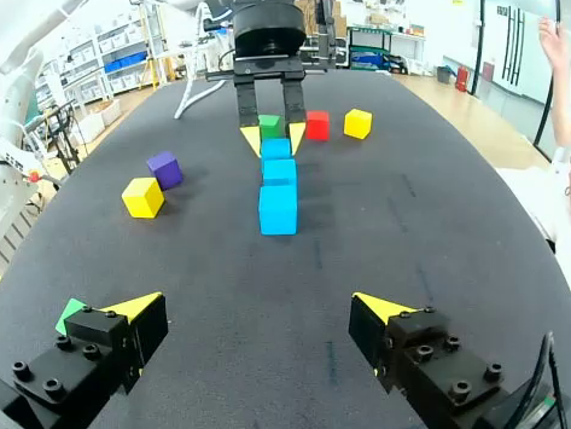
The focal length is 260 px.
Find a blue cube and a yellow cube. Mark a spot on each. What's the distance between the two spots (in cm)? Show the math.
Blue cube: pixel (277, 198), depth ≈ 20.6 cm
Yellow cube: pixel (143, 197), depth ≈ 22.6 cm
Offset in the image plane ≈ 12.7 cm
Depth offset = 22.6 - 20.6 = 2.0 cm
Straight-line distance = √(offset in the image plane² + depth offset²) = √(12.7² + 2.0²) = 12.9 cm
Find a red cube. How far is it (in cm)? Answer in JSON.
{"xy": [316, 128], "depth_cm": 32.5}
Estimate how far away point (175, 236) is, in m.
0.22
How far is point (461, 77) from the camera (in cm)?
295.2
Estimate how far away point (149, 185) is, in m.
0.24
